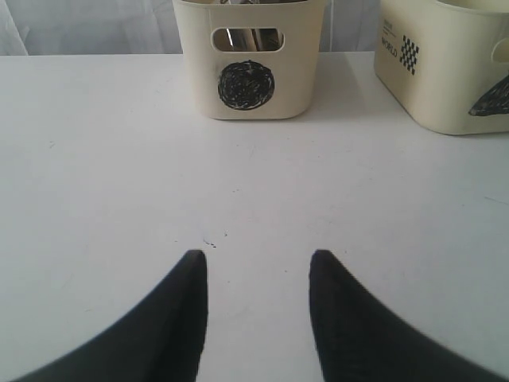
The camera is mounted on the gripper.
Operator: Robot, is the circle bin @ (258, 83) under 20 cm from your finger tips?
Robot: No
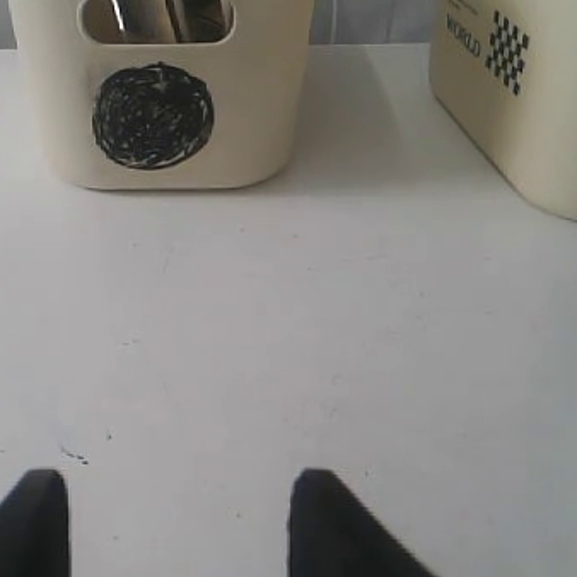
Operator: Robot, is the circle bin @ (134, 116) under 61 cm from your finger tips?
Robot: Yes
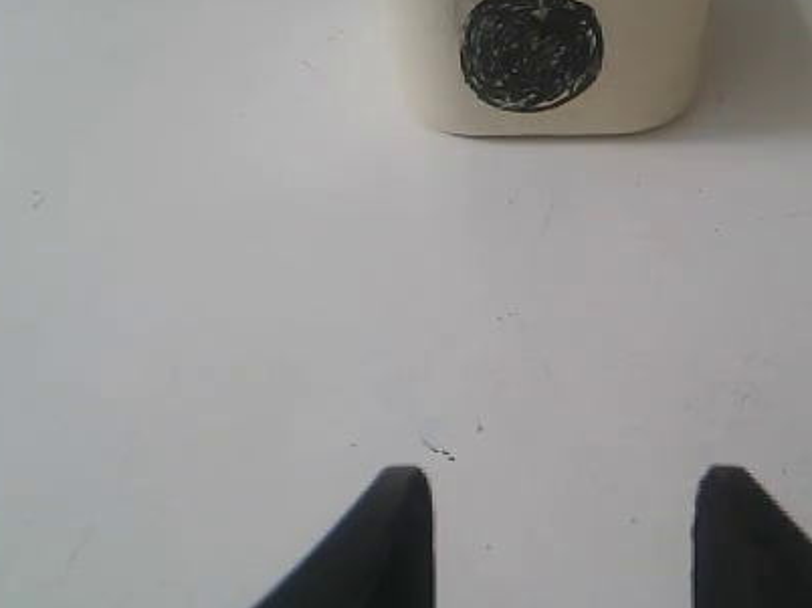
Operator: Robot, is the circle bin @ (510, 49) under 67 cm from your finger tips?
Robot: Yes
